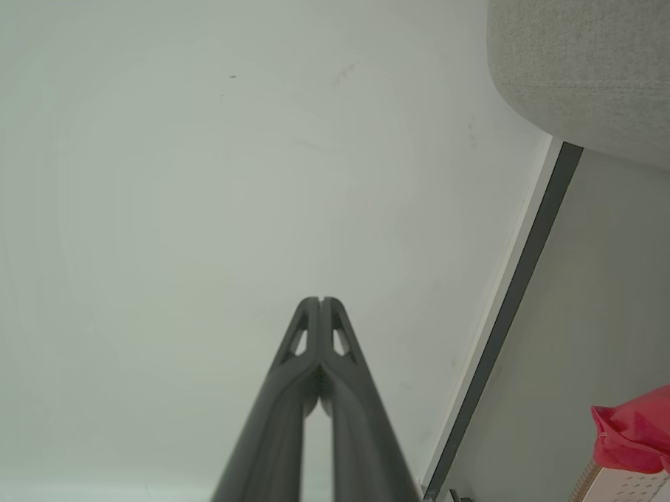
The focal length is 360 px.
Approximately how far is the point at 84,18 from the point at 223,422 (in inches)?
32.32

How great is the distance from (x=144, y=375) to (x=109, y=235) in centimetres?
33.4

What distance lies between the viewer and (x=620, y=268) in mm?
546

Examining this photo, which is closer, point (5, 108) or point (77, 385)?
point (5, 108)

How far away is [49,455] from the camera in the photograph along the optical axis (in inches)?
33.12

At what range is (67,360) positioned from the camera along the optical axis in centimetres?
72.7

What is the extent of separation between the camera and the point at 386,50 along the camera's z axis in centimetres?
55.3

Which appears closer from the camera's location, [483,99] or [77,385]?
[483,99]

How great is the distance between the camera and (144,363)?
74.7 cm

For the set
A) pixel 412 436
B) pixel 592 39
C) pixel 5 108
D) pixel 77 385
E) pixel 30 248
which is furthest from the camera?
pixel 412 436

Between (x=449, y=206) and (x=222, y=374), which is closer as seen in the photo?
(x=449, y=206)

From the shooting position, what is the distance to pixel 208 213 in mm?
627

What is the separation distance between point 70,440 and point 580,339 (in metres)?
1.153

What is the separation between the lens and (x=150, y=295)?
68.1 cm

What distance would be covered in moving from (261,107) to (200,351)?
0.503 m

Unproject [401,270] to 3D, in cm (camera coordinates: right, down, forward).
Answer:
(12.7, 3.8, 70.6)

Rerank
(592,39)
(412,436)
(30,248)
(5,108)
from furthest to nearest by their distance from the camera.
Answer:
(412,436), (30,248), (5,108), (592,39)

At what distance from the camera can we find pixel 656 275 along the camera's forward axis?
491 millimetres

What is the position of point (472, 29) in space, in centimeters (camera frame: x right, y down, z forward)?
(19.9, -32.3, 55.1)

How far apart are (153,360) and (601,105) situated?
829 mm

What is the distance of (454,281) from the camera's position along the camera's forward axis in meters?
0.729

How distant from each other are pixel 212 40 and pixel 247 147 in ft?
0.489

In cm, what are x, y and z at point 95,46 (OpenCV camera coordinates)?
(-33.9, -28.9, 51.2)
